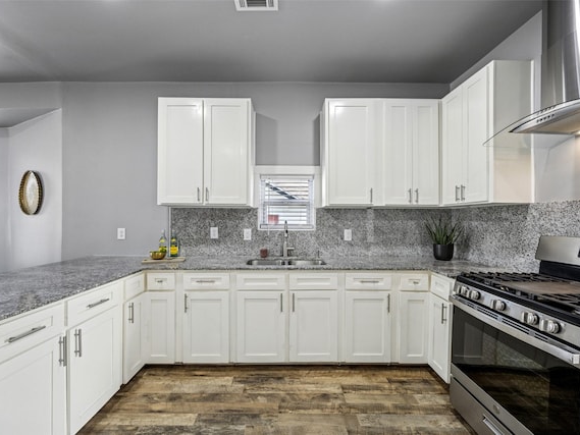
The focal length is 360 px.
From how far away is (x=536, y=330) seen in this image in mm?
1562

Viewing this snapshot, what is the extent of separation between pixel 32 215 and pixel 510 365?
4.22 metres

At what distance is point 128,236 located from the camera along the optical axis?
11.8 ft

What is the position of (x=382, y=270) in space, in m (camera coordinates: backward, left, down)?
(-2.95, -0.76, 0.43)

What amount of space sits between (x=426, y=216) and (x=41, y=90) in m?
4.02

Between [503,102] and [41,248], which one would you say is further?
[41,248]

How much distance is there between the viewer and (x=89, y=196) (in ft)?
11.8

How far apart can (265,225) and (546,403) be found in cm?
259

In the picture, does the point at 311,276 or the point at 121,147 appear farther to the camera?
the point at 121,147

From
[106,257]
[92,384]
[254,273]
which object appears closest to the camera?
[92,384]

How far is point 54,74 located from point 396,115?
3.20 meters

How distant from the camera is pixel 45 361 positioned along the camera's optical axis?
5.61 ft

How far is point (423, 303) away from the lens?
2953 millimetres

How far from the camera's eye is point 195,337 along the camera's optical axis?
9.69 feet

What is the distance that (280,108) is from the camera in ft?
11.9

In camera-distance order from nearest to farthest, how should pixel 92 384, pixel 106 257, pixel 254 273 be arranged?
1. pixel 92 384
2. pixel 254 273
3. pixel 106 257

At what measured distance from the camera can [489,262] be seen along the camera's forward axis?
2.97m

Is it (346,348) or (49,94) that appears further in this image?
(49,94)

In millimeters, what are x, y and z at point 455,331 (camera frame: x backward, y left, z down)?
(-2267, -1034, 715)

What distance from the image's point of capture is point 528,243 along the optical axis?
2.49 metres

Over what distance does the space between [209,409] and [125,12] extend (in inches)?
105

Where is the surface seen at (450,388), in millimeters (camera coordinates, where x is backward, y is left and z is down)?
(-2392, -1058, 1132)

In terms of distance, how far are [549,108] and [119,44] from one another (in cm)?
291
